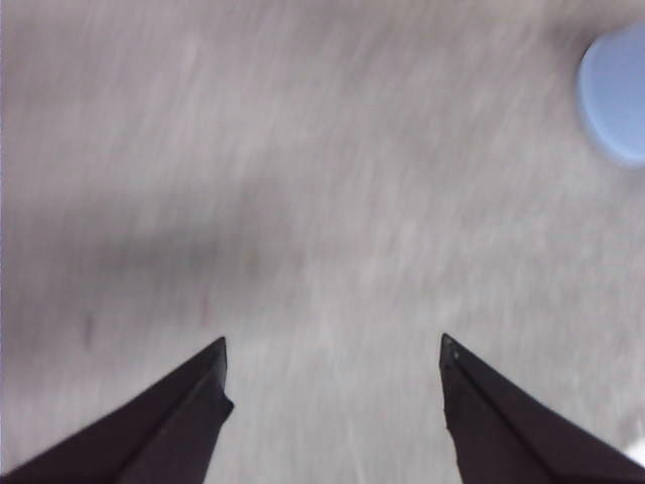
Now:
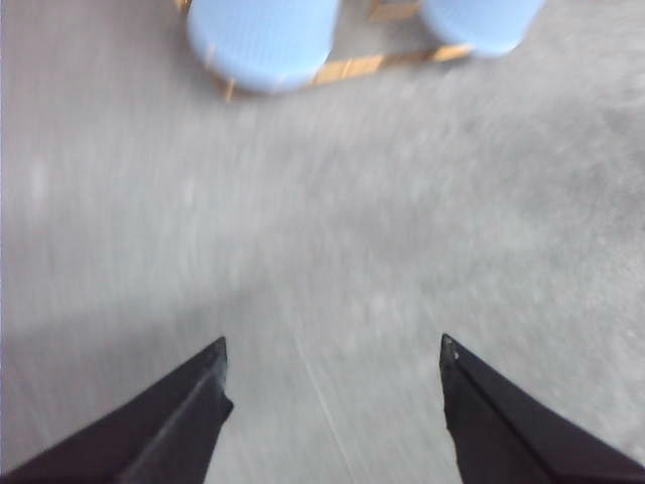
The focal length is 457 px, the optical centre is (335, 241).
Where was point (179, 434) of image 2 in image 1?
on the gripper
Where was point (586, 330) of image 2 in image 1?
[624, 295]
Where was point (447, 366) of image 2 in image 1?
on the gripper
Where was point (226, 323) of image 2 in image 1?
[223, 227]
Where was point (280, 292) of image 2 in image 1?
[297, 200]
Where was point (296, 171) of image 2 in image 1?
[338, 49]
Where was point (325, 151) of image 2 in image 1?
[377, 29]
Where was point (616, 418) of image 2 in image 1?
[630, 392]
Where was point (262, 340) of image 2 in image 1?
[268, 252]
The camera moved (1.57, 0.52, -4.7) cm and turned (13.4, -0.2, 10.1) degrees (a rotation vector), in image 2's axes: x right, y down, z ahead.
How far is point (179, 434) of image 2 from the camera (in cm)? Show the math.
In image 1: it moves with the camera, so can't triangulate
Depth by eye ≈ 9.0 cm
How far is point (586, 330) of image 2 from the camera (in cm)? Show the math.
In image 1: (624, 295)
Lens distortion: small
Without the rotation = (624, 295) rotated by (-13.4, 0.2, -10.1) degrees = (654, 352)
Shift in x = 654 − 586 = 68 px
Pixels from centre = 654 − 335 = 319 px
Depth = (focal length × move right − pixels from centre × move ahead) / shift = (457 × 1.57 − 319 × (-4.7)) / 68 = (717.49 − (-1499.3)) / 68 = 2216.79 / 68 = 32.6 cm
